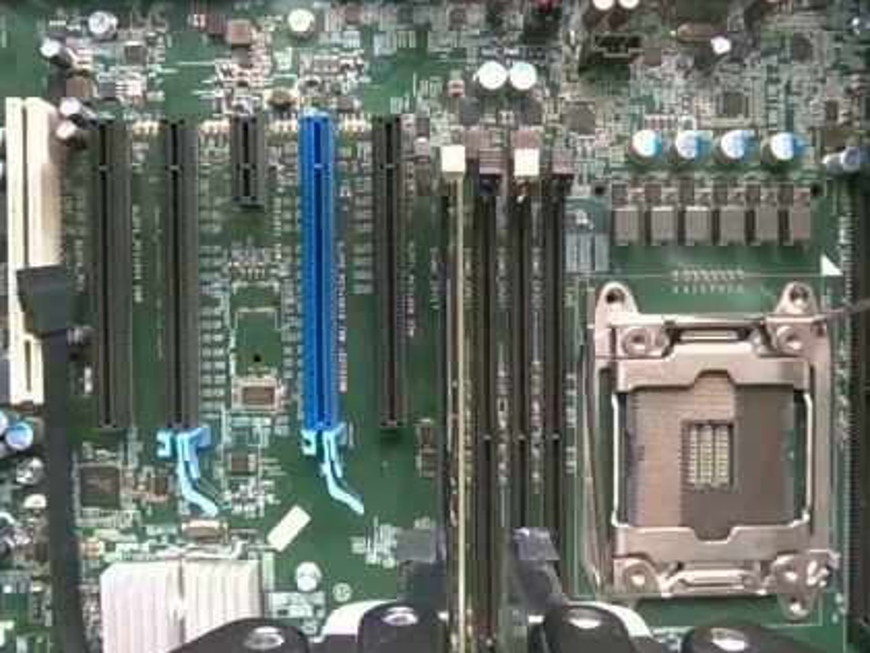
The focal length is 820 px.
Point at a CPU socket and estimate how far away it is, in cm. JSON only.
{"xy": [709, 451], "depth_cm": 24.6}
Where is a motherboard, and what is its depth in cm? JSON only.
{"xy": [261, 306], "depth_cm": 24.4}
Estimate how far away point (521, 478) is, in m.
0.244
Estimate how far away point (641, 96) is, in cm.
24.6
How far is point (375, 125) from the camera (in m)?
0.235
